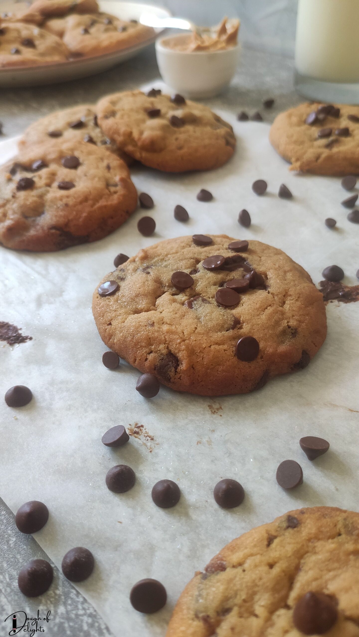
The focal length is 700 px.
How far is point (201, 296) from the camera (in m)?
0.260
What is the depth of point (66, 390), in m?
0.247
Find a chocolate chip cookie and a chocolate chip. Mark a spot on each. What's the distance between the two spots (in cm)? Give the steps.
Chocolate chip cookie: pixel (211, 314), depth ≈ 25.2 cm
Chocolate chip: pixel (35, 578), depth ≈ 19.5 cm
Offset across the image ≈ 9.1 cm
Depth offset = 25.2 − 19.5 = 5.7 cm
Total distance = √(offset across the image² + depth offset²) = √(9.1² + 5.7²) = 10.7 cm
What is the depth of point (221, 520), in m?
0.209
